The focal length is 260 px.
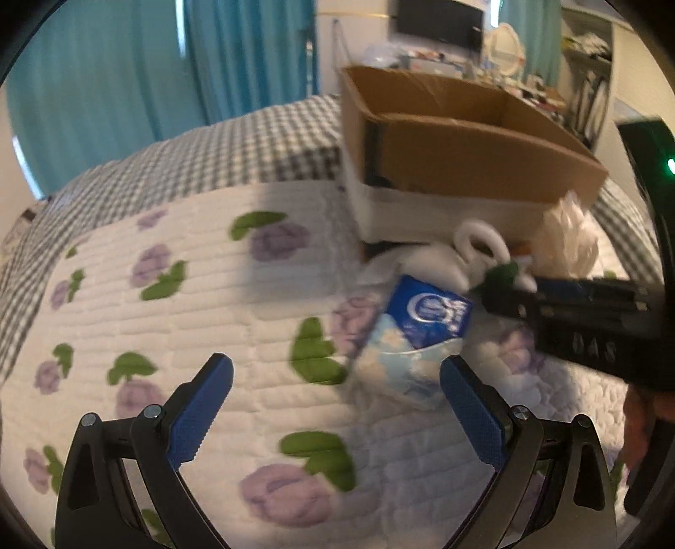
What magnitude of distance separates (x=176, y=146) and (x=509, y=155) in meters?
0.473

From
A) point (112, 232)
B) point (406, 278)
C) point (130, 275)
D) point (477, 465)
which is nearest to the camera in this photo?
point (477, 465)

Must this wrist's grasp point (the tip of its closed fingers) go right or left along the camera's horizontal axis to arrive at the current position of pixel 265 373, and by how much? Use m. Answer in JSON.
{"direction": "left", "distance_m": 0.041}

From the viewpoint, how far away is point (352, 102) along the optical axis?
12.5cm

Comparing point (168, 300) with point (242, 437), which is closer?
point (242, 437)

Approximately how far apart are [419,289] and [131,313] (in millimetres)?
218

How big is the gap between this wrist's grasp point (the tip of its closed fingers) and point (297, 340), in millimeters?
36

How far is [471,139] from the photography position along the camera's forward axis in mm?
102

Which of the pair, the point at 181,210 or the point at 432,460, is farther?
the point at 181,210

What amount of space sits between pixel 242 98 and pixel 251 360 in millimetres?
2070

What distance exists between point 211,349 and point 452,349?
0.148 m

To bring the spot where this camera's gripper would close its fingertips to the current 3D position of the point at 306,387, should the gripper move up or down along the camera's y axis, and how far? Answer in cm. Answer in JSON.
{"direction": "down", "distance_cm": 2.6}

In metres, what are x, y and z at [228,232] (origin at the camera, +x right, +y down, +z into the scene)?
(-0.090, -0.043, 0.206)

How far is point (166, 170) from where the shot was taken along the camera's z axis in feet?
0.957

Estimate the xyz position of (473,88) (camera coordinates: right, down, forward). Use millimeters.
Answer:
(165, -230, 209)

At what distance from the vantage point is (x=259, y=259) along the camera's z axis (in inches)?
7.51

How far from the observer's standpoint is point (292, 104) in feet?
1.256

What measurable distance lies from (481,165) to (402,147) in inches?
1.88

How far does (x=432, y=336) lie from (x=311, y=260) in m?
0.101

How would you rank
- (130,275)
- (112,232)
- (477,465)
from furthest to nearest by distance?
1. (112,232)
2. (130,275)
3. (477,465)

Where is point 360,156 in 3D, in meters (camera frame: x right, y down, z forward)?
(0.014, -0.065, 0.121)

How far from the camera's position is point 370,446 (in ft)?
0.399

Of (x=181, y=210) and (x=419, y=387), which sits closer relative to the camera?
(x=419, y=387)

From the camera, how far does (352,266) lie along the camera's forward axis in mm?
189

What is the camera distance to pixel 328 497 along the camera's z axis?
0.335 feet

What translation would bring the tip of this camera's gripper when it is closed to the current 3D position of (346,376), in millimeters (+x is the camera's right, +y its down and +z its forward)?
(8, 20, 17)

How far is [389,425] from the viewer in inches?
5.04
